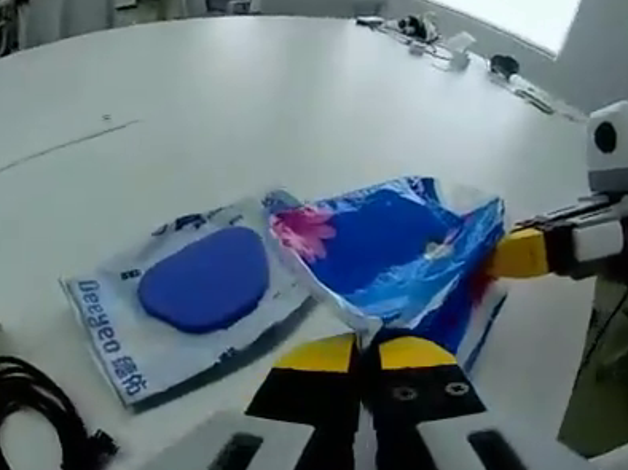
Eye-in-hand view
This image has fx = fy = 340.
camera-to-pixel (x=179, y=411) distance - 18 centimetres
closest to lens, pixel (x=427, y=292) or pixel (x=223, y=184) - pixel (x=427, y=292)
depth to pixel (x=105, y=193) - 29 centimetres
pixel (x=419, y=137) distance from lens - 49 centimetres
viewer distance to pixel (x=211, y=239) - 26 centimetres
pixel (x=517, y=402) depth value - 21 centimetres
